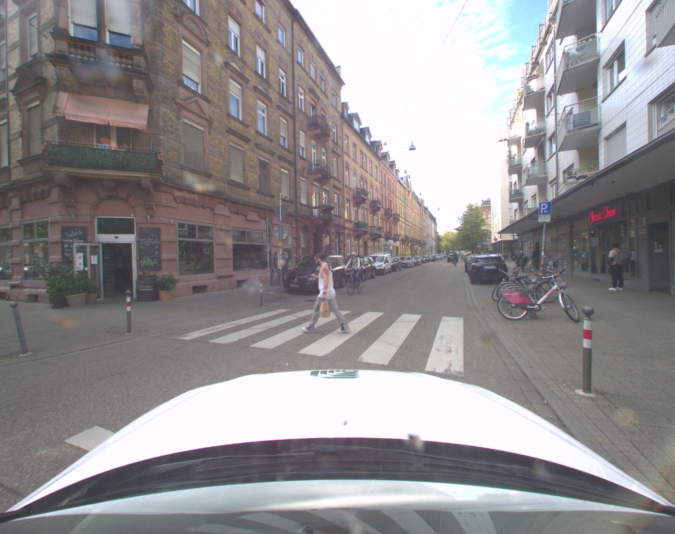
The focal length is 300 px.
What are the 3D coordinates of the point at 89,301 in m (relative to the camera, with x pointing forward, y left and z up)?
(9.93, 8.49, -1.16)

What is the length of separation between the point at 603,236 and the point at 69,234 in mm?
22395

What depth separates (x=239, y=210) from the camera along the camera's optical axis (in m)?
15.4

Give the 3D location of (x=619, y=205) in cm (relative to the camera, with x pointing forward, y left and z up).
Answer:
(1158, -1077, 232)

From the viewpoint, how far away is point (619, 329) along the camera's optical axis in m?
5.84

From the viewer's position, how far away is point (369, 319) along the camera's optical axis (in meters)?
7.31

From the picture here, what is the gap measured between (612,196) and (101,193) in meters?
19.0

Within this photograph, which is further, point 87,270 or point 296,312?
point 87,270

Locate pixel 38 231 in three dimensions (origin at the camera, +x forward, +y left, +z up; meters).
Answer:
(11.16, 11.61, 1.35)

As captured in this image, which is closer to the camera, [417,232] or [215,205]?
[215,205]

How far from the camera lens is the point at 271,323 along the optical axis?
23.2ft

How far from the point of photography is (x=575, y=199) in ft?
40.5

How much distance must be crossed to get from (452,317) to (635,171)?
638cm

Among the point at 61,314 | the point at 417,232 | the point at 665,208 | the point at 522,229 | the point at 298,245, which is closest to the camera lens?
the point at 61,314

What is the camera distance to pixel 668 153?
21.9 feet

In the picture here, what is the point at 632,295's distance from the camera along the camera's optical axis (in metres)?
9.61

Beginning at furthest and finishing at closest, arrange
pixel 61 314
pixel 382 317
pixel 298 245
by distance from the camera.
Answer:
pixel 298 245 → pixel 61 314 → pixel 382 317

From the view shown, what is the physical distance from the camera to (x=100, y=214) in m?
10.6

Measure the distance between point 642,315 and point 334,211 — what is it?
22.5m

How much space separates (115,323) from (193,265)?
28.2 ft

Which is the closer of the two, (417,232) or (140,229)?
(140,229)

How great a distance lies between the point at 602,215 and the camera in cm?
1298

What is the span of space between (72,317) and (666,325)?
13806 millimetres
